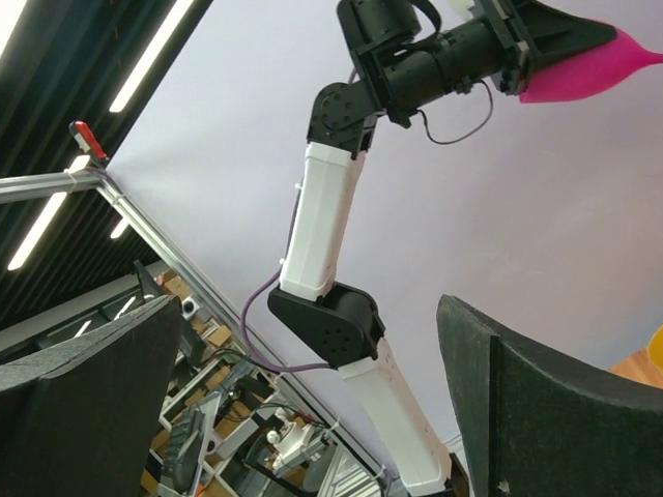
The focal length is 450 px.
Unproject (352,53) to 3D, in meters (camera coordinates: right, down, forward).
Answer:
(0.021, -0.194, 0.441)

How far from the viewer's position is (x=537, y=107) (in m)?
0.708

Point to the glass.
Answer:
(606,62)

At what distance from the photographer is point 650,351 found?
1.409ft

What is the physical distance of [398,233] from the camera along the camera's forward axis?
82.6 centimetres

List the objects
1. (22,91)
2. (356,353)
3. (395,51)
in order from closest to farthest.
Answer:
1. (395,51)
2. (356,353)
3. (22,91)

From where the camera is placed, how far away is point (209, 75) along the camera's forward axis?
2.781ft

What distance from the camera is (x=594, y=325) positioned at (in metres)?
0.768

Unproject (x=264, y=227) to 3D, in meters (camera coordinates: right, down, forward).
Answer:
(-0.135, -0.043, 0.900)

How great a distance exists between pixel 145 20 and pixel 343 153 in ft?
7.932

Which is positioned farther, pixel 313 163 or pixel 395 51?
pixel 313 163

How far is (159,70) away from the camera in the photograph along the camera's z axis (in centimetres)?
273.9

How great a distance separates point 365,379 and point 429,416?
0.442 m

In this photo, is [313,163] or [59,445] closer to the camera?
[59,445]

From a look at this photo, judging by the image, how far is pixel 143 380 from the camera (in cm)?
11.7

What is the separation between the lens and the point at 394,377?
54.2 cm

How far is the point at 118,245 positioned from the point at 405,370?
13.892 ft

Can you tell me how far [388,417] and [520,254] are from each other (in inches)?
15.63
